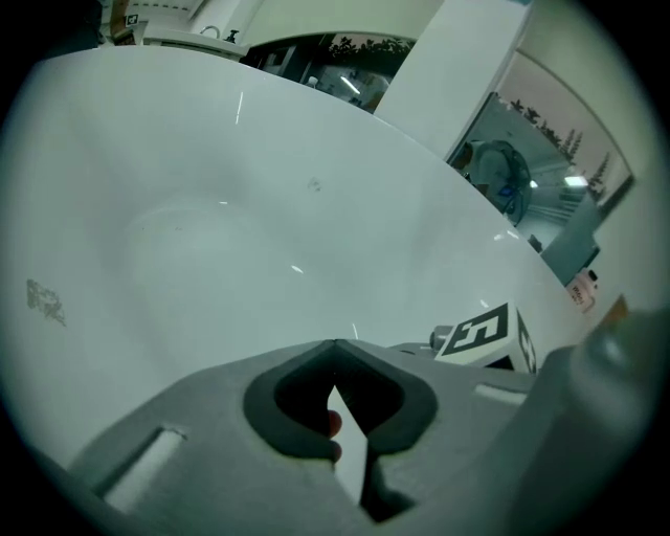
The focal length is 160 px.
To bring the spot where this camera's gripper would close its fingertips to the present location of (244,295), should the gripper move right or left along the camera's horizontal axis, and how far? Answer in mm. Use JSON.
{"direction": "left", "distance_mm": 234}

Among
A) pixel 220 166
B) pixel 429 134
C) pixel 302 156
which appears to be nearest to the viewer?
pixel 429 134

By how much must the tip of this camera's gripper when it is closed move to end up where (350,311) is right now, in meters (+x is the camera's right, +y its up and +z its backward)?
(0.030, -0.061, -0.291)

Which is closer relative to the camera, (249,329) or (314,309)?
(249,329)

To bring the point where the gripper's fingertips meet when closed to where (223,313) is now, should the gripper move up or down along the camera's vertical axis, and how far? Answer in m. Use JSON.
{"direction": "down", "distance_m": 0.055}

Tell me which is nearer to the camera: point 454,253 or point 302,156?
point 454,253

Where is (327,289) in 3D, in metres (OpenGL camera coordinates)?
(-0.022, -0.058, -0.413)

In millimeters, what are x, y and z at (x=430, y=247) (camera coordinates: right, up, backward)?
(210, 44, -315)

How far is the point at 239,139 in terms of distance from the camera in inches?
15.91

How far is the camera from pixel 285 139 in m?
0.368

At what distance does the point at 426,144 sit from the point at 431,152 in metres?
0.021

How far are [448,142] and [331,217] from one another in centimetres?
33.3

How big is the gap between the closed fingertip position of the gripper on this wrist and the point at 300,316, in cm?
29.4

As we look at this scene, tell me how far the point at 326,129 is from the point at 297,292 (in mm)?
427

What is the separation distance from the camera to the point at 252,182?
0.453m

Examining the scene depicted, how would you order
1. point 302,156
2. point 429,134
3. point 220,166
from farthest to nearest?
point 220,166 → point 302,156 → point 429,134

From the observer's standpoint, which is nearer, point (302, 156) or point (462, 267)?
point (462, 267)

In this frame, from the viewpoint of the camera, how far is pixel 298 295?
15.79 inches

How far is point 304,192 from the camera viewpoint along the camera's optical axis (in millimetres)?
400

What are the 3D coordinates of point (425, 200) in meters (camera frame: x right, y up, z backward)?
(0.192, 0.143, -0.294)

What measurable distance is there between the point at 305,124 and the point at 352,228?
1.043 ft

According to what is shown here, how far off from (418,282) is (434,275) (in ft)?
0.134

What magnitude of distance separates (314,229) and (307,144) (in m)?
0.232

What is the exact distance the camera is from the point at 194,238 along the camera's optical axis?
36.3 centimetres

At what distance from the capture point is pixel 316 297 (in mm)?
406

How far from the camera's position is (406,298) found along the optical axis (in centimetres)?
35.6

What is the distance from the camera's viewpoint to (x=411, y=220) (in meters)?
0.318
